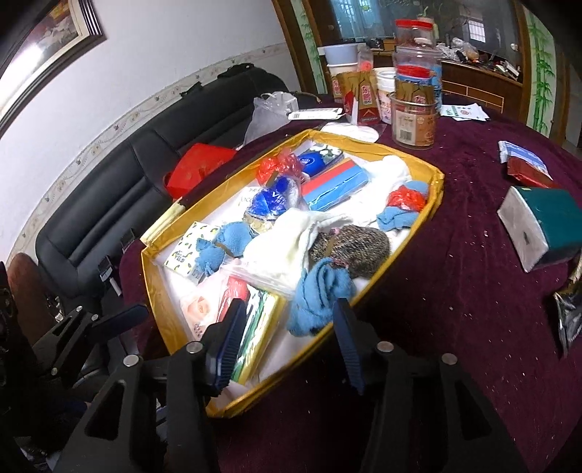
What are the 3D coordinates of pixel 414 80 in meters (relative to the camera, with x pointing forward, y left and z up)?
(0.222, -0.180, 0.238)

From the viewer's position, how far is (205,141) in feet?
3.425

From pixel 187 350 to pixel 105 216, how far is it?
1.154 meters

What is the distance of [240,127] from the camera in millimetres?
1101

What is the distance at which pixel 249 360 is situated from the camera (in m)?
0.154

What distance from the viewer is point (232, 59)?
1113 millimetres

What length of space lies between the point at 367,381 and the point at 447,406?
0.098 ft

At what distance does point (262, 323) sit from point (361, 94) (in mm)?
409

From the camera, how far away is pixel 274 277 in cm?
19.7

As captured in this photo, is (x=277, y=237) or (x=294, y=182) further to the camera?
(x=294, y=182)

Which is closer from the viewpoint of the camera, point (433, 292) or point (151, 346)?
point (433, 292)

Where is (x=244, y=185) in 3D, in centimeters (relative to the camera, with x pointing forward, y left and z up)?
(31.1, 6.5, 8.5)

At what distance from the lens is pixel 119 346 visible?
58.3cm

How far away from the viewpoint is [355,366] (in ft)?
0.236

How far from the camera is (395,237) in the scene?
210 mm

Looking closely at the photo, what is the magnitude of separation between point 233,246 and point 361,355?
0.615 feet

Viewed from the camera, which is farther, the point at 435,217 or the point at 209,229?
the point at 209,229
